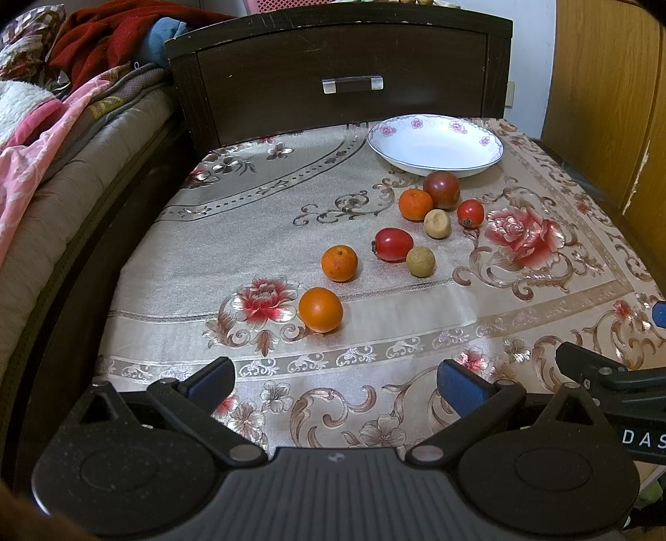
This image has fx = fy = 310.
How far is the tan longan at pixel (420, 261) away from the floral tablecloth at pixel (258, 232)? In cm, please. 17.1 centimeters
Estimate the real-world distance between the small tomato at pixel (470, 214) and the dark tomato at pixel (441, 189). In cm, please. 4.0 centimeters
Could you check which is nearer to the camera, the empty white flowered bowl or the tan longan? the tan longan
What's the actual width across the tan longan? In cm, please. 2.6 centimeters
